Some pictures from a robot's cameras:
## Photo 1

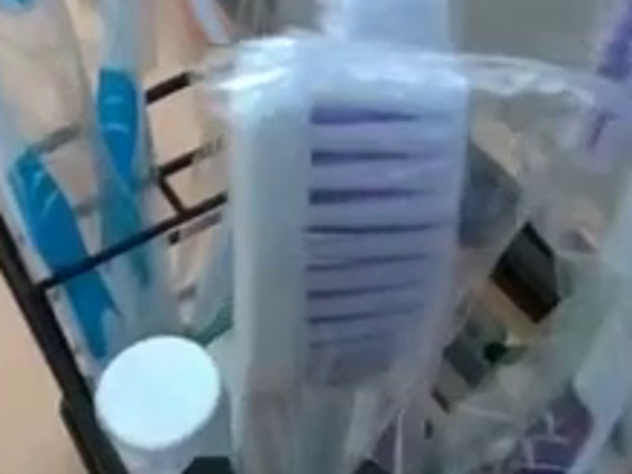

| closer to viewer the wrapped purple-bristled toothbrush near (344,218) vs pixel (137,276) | the wrapped purple-bristled toothbrush near (344,218) |
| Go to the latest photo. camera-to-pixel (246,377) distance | 3.5 inches |
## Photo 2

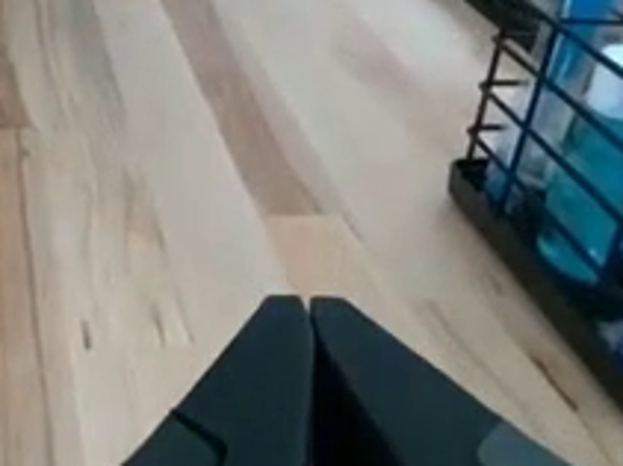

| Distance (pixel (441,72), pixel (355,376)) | 20.3 inches |
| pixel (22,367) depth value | 12.5 inches |
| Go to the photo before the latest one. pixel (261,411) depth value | 3.6 inches |
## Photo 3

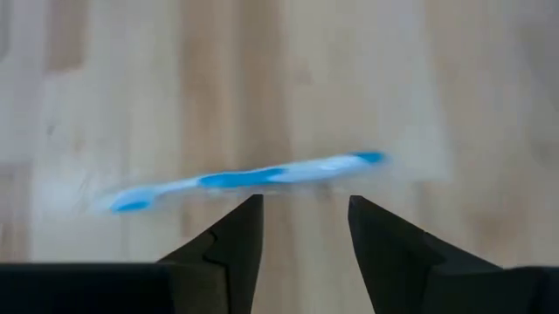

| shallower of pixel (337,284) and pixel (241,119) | pixel (337,284) |
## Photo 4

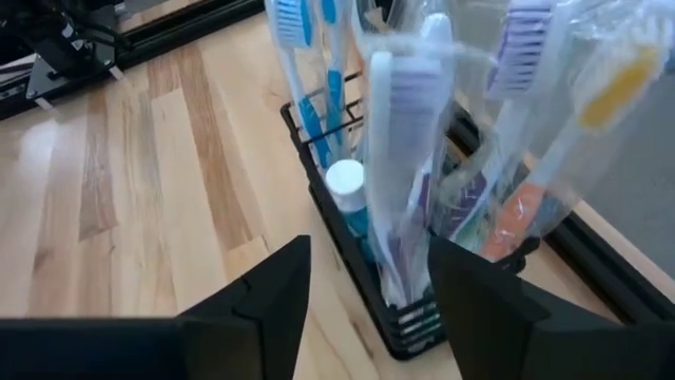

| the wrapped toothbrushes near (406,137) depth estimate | 4.4 inches |
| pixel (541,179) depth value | 4.7 inches |
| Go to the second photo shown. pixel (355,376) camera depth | 3.4 inches |
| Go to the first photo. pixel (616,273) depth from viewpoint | 4.2 inches |
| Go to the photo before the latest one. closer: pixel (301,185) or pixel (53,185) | pixel (301,185) |
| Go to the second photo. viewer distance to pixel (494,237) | 16.6 inches |
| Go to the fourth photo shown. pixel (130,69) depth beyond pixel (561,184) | 15.1 inches |
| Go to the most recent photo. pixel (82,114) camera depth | 17.9 inches |
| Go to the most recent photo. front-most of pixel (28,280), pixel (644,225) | pixel (644,225) |
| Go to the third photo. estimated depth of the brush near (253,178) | 7.6 inches |
